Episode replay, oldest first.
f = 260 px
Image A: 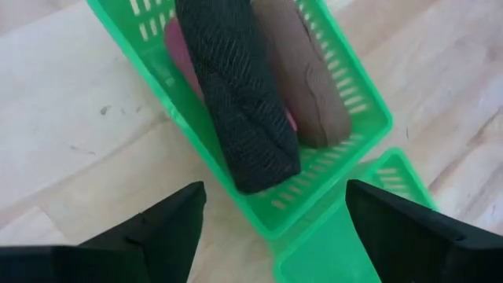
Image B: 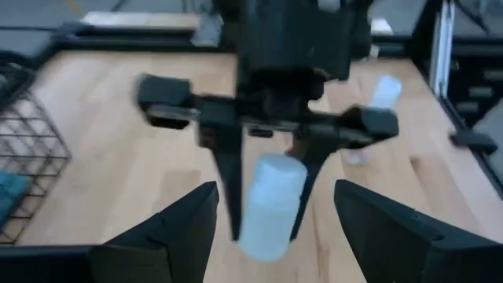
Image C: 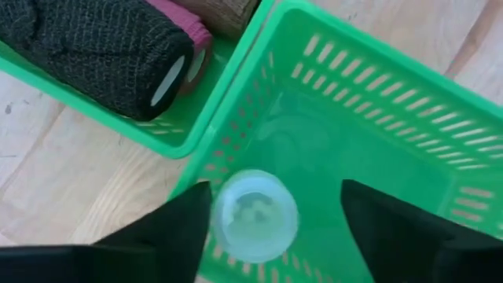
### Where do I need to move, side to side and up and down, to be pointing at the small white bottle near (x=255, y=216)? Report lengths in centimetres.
left: 0.9, down: 0.4

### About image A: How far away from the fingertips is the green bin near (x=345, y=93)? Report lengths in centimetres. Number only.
10.1

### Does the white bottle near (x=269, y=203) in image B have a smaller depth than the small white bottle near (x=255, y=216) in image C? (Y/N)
N

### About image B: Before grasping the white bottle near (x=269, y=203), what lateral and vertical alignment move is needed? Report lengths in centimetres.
left: 0.1, down: 2.6

